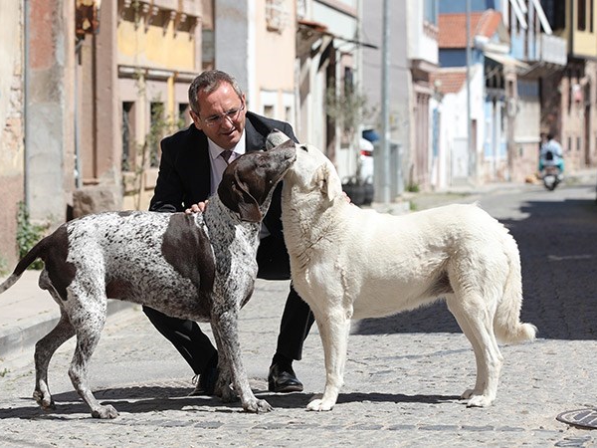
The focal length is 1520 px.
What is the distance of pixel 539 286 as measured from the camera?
15.5m

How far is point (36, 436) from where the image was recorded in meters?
7.38

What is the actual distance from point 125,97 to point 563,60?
5007 centimetres

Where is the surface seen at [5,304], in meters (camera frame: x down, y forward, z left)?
(0.69, 12.92, 2.51)

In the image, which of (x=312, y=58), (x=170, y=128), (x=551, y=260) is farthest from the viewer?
(x=312, y=58)

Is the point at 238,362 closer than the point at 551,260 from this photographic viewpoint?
Yes

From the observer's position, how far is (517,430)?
24.2 feet

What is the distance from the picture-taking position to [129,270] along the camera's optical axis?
26.2ft

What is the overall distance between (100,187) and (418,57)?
31.8 meters

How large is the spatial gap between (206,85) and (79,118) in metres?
12.7

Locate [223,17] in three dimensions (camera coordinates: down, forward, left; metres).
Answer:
(-3.96, 29.04, 1.44)

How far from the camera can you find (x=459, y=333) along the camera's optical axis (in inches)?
456

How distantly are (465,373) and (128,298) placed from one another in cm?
237

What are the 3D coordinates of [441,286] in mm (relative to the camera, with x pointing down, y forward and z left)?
(338, 8258, -776)

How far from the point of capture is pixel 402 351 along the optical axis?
10.5m

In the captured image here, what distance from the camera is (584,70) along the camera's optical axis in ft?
253

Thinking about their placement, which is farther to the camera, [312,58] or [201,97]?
[312,58]

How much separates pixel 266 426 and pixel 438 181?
152ft

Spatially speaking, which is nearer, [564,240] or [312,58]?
[564,240]

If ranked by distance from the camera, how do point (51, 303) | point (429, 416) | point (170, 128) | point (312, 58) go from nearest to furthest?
point (429, 416), point (51, 303), point (170, 128), point (312, 58)

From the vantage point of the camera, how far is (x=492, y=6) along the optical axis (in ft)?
200

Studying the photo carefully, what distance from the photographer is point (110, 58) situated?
21096 mm

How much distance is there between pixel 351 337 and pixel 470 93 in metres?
45.1
